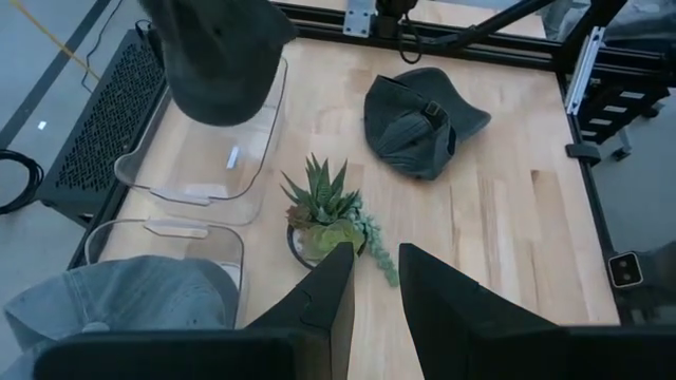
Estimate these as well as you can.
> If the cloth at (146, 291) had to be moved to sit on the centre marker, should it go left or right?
Right
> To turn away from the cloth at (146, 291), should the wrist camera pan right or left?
Right
